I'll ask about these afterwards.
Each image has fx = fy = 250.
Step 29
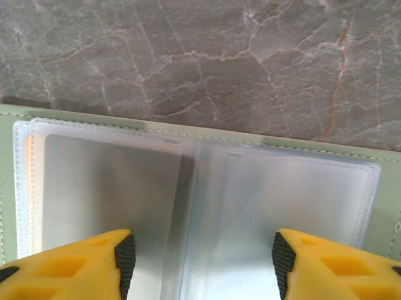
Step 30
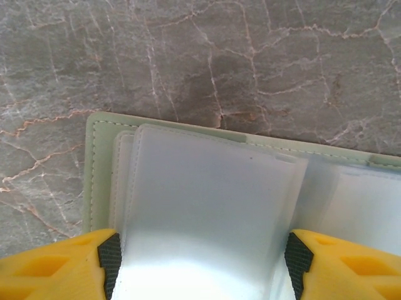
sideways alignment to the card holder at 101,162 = left: 0.041 m
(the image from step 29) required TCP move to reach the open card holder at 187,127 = left: 0.006 m / up: 0.039 m / forward: 0.017 m
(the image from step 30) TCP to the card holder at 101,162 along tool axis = 0.016 m
